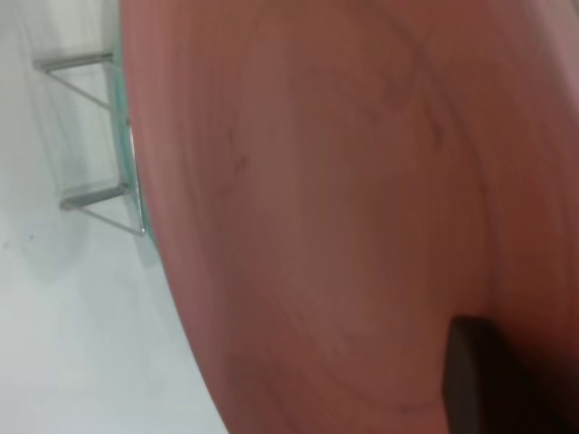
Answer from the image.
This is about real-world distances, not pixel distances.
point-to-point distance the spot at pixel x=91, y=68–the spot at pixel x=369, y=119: 24.0 centimetres
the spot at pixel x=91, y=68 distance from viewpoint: 33.8 centimetres
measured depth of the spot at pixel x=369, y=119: 15.5 centimetres
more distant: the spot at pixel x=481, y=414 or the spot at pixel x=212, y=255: the spot at pixel x=212, y=255
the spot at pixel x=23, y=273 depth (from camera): 34.5 centimetres
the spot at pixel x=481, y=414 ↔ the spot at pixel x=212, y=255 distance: 18.0 centimetres
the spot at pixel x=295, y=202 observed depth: 20.0 centimetres
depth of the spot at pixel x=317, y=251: 19.7 centimetres
